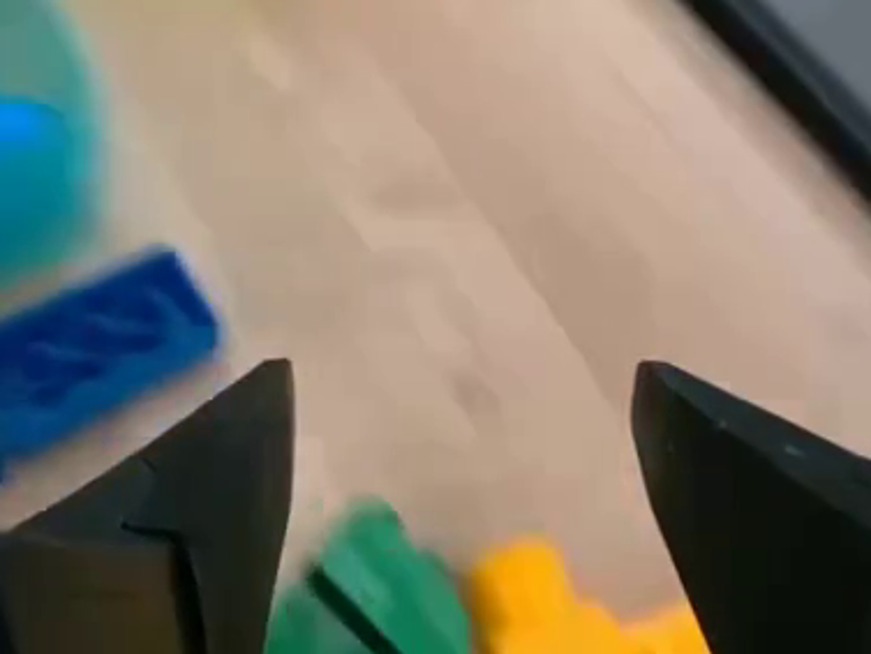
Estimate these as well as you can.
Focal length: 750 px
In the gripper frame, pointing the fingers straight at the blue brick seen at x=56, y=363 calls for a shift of 10.2 cm to the left and 3.7 cm down.
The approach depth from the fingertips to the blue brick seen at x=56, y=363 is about 8.1 cm.
